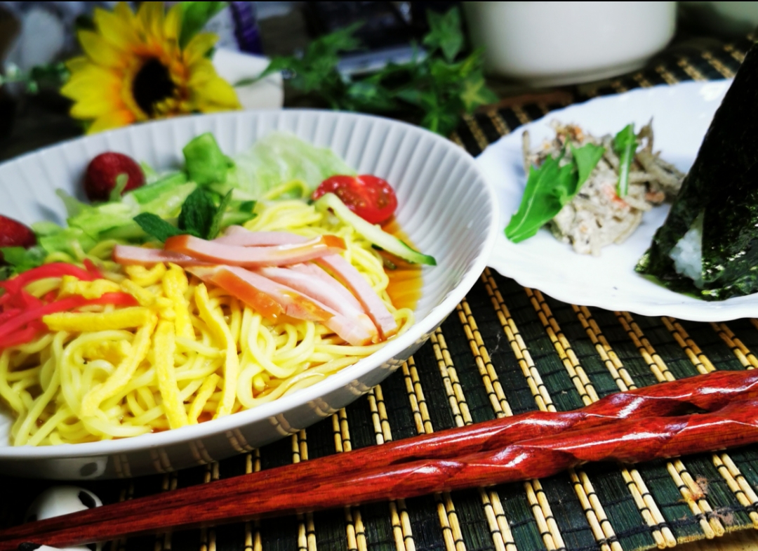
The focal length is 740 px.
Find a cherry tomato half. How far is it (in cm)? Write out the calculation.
Position in the image: (361, 196)
Edge pixels: (321, 182), (396, 207)
Span in the image = √((396 - 321)² + (207 - 182)²) = 79 px
Actual span ≈ 3.2 cm
Distance = focal length × actual span / span in the image = 740 × 3.2 / 79 = 30.0 cm
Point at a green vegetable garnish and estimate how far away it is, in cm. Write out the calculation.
Position in the image: (551, 190)
Edge pixels: (508, 238), (594, 144)
Span in the image = √((594 - 508)² + (238 - 144)²) = 127 px
Actual span ≈ 4.8 cm
Distance = focal length × actual span / span in the image = 740 × 4.8 / 127 = 28.0 cm
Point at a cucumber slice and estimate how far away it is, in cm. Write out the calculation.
Position in the image: (372, 231)
Edge pixels: (319, 198), (436, 264)
Span in the image = √((436 - 319)² + (264 - 198)²) = 134 px
Actual span ≈ 5.0 cm
Distance = focal length × actual span / span in the image = 740 × 5.0 / 134 = 27.6 cm
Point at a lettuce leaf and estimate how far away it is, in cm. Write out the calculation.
Position in the image: (281, 165)
Edge pixels: (213, 187), (343, 161)
Span in the image = √((343 - 213)² + (187 - 161)²) = 133 px
Actual span ≈ 5.9 cm
Distance = focal length × actual span / span in the image = 740 × 5.9 / 133 = 32.8 cm
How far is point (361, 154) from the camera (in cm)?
32.6
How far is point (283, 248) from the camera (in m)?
0.25
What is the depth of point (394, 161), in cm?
31.5
